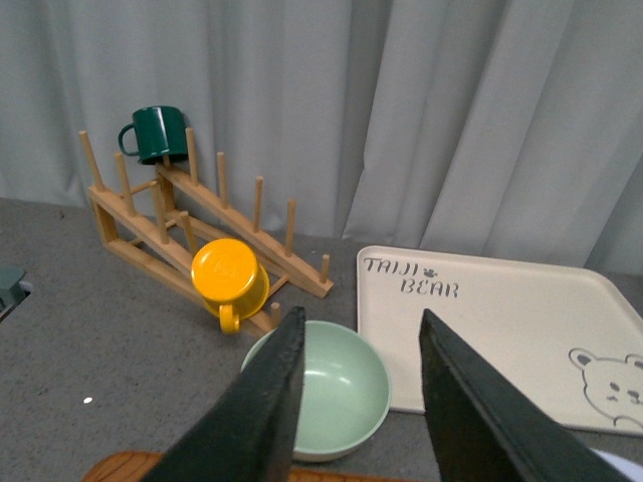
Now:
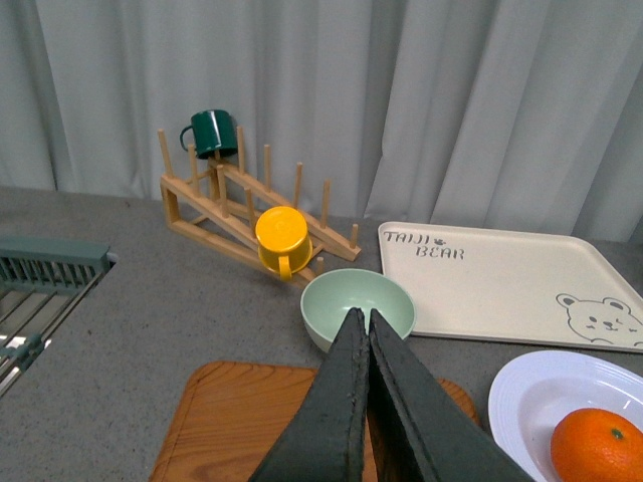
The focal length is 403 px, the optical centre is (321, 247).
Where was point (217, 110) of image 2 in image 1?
[165, 107]
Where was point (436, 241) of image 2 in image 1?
[426, 272]
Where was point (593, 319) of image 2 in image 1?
[615, 387]
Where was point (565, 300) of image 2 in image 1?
[579, 358]
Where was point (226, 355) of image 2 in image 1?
[141, 440]
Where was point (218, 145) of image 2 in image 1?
[165, 149]
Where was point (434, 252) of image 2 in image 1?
[423, 287]
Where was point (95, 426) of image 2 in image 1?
out of view
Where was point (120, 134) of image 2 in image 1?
[49, 130]
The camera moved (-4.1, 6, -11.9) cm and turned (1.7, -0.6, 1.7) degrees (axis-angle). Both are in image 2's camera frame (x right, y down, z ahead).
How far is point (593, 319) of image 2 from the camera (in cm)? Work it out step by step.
Match in image 1: (615, 387)
Lens distortion: small
Without the rotation = (615, 387) rotated by (-1.7, 0.6, -1.7) degrees = (629, 393)
Disparity in y = 393 − 319 = 74 px
Pixels from centre = 393 − 247 = 146 px
Depth = (focal length × move down − pixels from centre × move ahead) ÷ disparity = (403 × 6 − 146 × (-11.9)) ÷ 74 = (2418 − (-1737.4)) ÷ 74 = 4155.4 ÷ 74 = 56.2 cm
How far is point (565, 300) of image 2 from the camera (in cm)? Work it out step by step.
Match in image 1: (579, 358)
Lens distortion: small
Without the rotation = (579, 358) rotated by (-1.7, 0.6, -1.7) degrees = (591, 364)
Disparity in y = 364 − 300 = 64 px
Pixels from centre = 364 − 247 = 117 px
Depth = (focal length × move down − pixels from centre × move ahead) ÷ disparity = (403 × 6 − 117 × (-11.9)) ÷ 64 = (2418 − (-1392.3)) ÷ 64 = 3810.3 ÷ 64 = 59.5 cm
